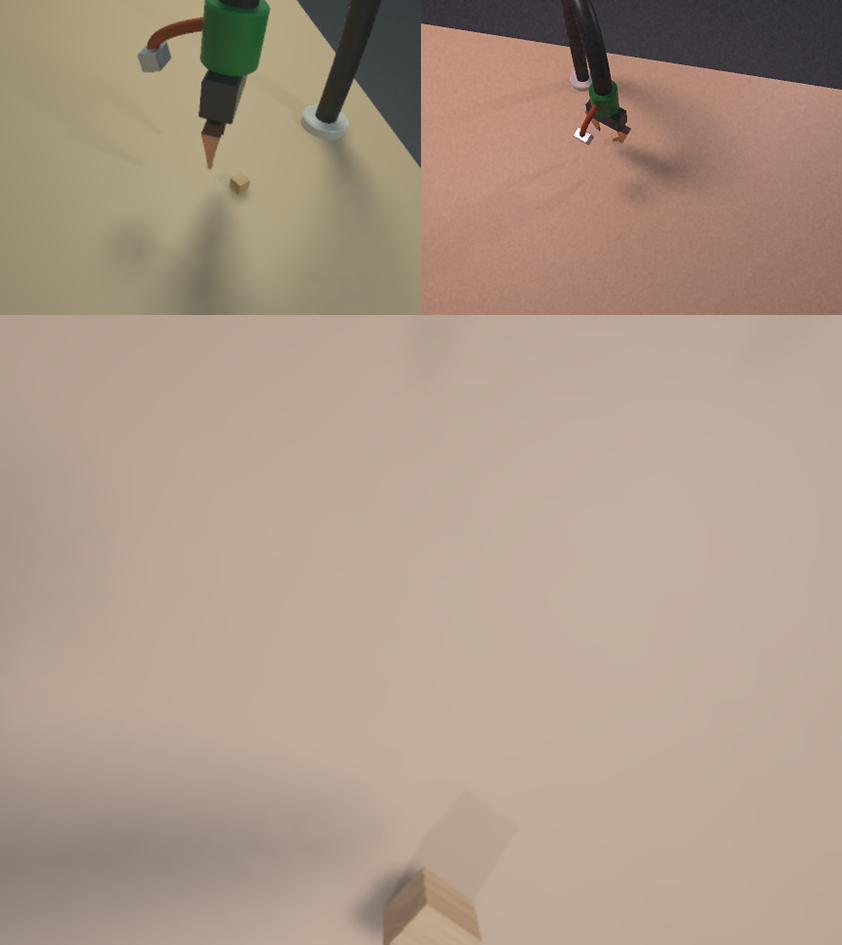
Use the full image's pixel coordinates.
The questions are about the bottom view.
> Say the depth of the block at (430, 927).
1) 4 centimetres
2) 19 centimetres
3) 9 centimetres
2
> Is pixel (620, 439) less than 40 centimetres from the camera?
1) No
2) Yes
2
> Quick one: depth of pixel (244, 655)?
1) 19 centimetres
2) 75 centimetres
3) 149 centimetres
4) 38 centimetres
1
> Is the camera more than 10 centimetres away from pixel (276, 487)?
1) Yes
2) No
1
> Pixel (62, 840) is less than 30 centimetres from camera, true?
1) Yes
2) No
1
